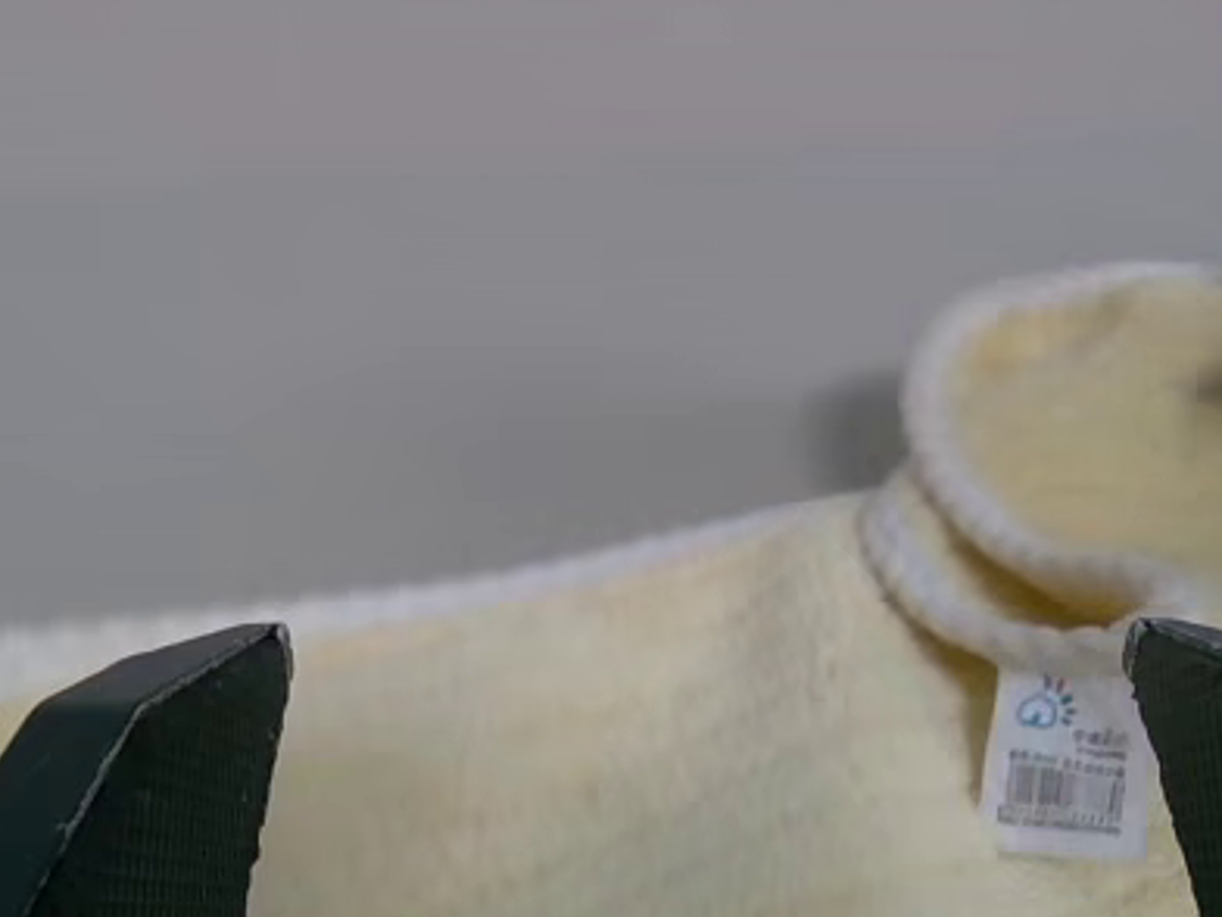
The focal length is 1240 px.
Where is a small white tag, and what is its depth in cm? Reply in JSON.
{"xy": [1064, 762], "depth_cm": 19.7}
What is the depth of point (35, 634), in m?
0.207
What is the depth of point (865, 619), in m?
0.221
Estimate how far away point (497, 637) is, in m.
0.213
